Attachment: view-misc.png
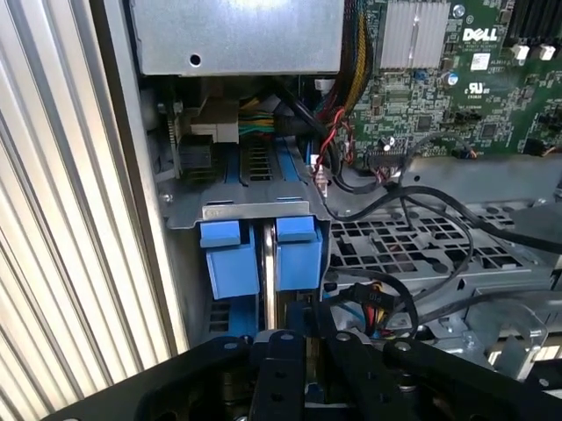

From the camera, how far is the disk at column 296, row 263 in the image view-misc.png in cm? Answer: Roughly 15.9 cm
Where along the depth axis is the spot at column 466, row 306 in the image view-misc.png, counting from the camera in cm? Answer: Roughly 25.1 cm
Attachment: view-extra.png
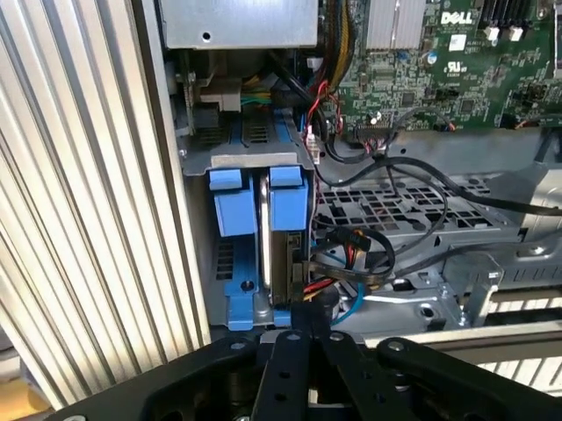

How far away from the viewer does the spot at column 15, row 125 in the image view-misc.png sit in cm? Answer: Roughly 27.4 cm
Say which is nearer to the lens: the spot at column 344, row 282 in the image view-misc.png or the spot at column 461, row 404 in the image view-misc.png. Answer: The spot at column 461, row 404 in the image view-misc.png
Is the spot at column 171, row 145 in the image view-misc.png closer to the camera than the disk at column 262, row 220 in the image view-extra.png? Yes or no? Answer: Yes
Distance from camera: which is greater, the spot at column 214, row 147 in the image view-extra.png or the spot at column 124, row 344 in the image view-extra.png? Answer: The spot at column 124, row 344 in the image view-extra.png
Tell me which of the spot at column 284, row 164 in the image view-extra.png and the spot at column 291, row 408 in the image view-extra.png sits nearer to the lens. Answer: The spot at column 291, row 408 in the image view-extra.png
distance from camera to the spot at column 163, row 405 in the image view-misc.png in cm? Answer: Roughly 8.6 cm
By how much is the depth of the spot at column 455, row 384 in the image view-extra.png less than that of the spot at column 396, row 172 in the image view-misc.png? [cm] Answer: 22.0 cm
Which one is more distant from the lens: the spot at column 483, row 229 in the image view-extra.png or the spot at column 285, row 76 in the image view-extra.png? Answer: The spot at column 483, row 229 in the image view-extra.png
